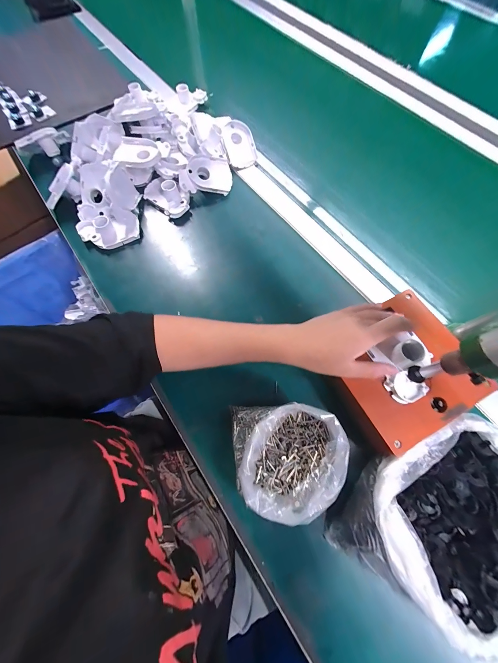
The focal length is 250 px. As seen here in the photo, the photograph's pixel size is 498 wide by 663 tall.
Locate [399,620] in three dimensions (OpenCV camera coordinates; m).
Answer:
(0.169, 0.325, 0.282)

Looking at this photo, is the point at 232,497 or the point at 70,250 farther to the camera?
the point at 70,250

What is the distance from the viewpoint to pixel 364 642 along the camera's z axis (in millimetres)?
275

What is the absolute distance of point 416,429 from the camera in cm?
27.6

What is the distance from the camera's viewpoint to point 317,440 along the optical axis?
0.923ft

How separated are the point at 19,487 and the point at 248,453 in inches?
6.91

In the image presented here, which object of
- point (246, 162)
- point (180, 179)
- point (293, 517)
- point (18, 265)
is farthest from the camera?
point (18, 265)

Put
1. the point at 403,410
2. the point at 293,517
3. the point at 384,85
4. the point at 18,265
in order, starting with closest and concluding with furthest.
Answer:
the point at 293,517, the point at 403,410, the point at 18,265, the point at 384,85

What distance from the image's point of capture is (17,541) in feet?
0.502

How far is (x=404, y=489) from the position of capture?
259 millimetres

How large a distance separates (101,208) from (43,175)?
0.243m

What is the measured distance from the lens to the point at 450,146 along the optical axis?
2.380 feet

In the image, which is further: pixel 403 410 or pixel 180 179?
pixel 180 179

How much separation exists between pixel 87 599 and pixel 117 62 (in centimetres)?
101.9

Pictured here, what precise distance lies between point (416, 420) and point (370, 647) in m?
0.252

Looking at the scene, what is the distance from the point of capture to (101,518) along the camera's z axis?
18.1 centimetres

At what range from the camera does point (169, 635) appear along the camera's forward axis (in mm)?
162

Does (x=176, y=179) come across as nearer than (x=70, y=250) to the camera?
Yes

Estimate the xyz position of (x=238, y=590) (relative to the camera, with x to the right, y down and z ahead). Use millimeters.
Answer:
(-17, 398, 386)

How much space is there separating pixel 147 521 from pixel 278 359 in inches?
7.57

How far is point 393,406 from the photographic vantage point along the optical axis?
11.23 inches

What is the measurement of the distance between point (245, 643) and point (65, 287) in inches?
34.80

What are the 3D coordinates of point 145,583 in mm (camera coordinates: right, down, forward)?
(-71, 173, 172)
